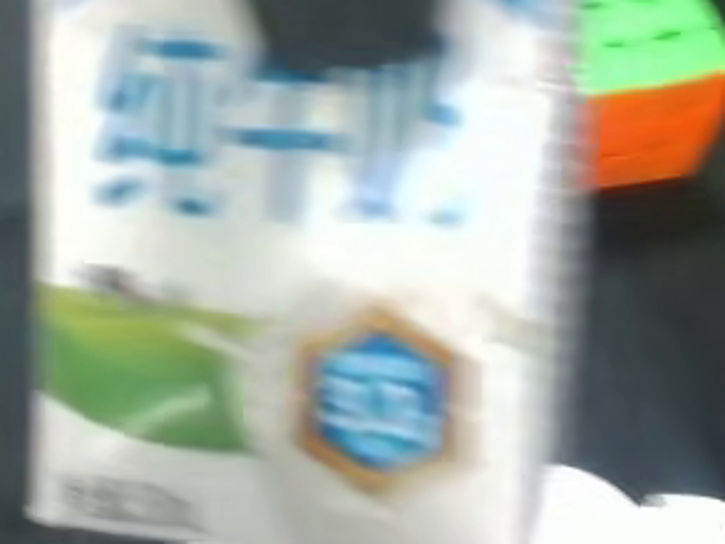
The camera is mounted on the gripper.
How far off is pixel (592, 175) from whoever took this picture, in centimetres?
~53.1 centimetres

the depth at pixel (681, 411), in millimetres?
~495 millimetres

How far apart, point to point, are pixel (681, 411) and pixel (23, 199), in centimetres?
~22.7 centimetres

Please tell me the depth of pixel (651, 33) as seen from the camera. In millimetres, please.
~499 millimetres

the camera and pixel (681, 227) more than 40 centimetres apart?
yes

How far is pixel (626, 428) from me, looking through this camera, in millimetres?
~486 millimetres

